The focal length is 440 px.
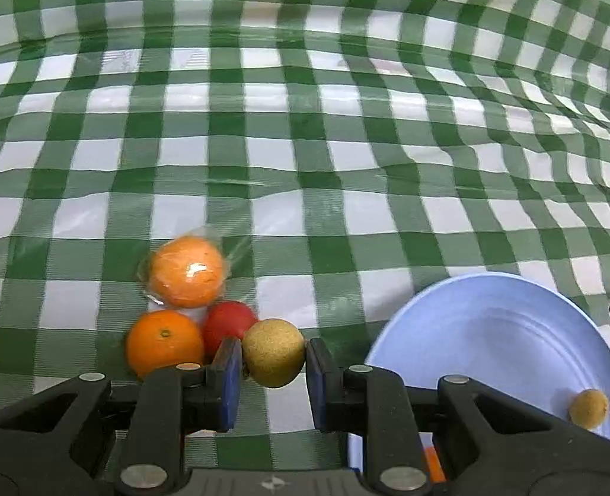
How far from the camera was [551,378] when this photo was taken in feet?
0.792

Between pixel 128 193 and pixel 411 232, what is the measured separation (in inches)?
7.26

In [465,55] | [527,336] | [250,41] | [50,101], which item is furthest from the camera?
[465,55]

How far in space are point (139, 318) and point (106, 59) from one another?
25.9cm

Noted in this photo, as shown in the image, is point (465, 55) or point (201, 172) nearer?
point (201, 172)

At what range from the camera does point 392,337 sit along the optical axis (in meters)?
0.220

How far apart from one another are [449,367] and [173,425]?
0.197m

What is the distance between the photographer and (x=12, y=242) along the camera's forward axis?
0.729 ft

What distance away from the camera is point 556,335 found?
9.91 inches

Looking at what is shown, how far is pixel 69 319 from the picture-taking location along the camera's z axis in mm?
211

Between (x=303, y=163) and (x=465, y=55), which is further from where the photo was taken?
(x=465, y=55)

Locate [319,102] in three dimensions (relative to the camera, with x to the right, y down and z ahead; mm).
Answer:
(12, -115, 337)

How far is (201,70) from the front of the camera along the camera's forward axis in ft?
1.125

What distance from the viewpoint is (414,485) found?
5.8cm

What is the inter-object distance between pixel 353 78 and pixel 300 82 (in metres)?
0.050

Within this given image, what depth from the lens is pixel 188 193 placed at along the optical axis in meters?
0.269

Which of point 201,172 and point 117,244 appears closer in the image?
point 117,244

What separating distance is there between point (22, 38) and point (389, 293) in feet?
1.249

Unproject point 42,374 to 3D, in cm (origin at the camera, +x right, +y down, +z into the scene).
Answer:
(-13.4, 6.6, 19.0)

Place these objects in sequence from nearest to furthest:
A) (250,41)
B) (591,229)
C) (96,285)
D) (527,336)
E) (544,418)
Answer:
(544,418), (96,285), (527,336), (591,229), (250,41)

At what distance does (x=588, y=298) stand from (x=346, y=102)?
0.820ft

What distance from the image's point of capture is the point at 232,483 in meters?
0.058

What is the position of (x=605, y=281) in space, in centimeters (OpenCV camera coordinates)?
(24.9, 2.8, 30.1)
